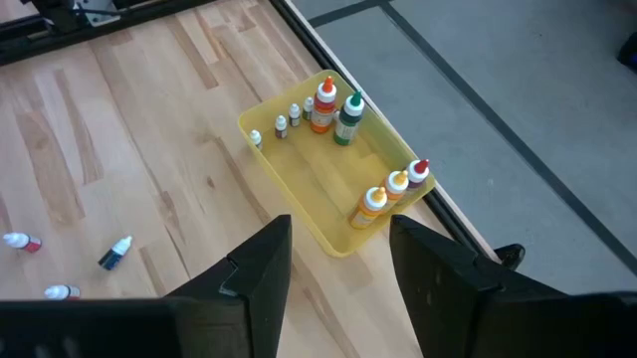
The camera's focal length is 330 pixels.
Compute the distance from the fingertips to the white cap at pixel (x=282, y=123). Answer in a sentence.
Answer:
Measured at the fingertips, my distance to the white cap at pixel (x=282, y=123) is 417 mm.
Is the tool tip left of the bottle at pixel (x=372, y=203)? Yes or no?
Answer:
yes
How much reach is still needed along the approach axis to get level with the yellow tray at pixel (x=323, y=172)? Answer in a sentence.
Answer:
Looking down the gripper's axis, the fingertips are behind the yellow tray by 397 mm.
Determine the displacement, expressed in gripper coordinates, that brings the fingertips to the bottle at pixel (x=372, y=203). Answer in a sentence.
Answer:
The TCP reaches the bottle at pixel (x=372, y=203) after a tool-frame translation of 60 mm to the right, 118 mm down and 271 mm forward.
